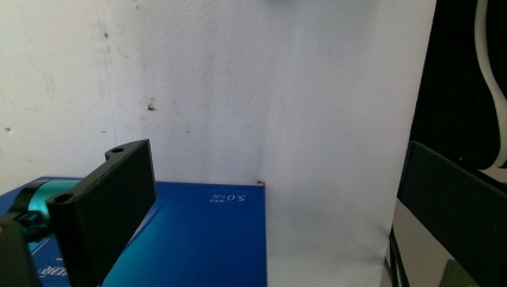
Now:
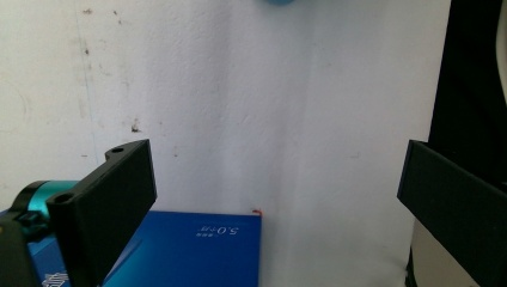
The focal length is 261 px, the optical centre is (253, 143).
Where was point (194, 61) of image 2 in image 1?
[206, 45]
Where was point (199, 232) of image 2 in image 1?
[211, 199]
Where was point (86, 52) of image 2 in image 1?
[105, 35]
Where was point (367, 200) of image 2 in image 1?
[358, 172]
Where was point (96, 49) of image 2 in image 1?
[114, 33]
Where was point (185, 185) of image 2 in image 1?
[197, 159]
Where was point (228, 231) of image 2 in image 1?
[237, 198]
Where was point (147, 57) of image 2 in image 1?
[163, 41]
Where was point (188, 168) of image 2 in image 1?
[199, 143]
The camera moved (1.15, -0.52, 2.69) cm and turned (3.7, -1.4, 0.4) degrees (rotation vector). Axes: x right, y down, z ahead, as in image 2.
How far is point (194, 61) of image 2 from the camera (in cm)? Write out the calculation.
Same point in image 1: (206, 45)
Lens distortion: small
Without the rotation = (206, 45) rotated by (-3.7, 1.4, -0.4) degrees = (213, 64)
Shift in x = 213 - 194 = 19 px
Pixels from centre = 213 - 253 = -40 px
Depth = (focal length × move right - pixels from centre × move ahead) / shift = (261 × 1.15 - (-40) × 2.69) / 19 = (300.15 - (-107.6)) / 19 = 407.75 / 19 = 21.5 cm
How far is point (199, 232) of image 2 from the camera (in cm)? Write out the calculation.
Same point in image 1: (211, 199)
Lens distortion: small
Without the rotation = (211, 199) rotated by (-3.7, 1.4, -0.4) degrees = (217, 217)
Shift in x = 217 - 199 = 18 px
Pixels from centre = 217 - 253 = -36 px
Depth = (focal length × move right - pixels from centre × move ahead) / shift = (261 × 1.15 - (-36) × 2.69) / 18 = (300.15 - (-96.84)) / 18 = 396.99 / 18 = 22.1 cm
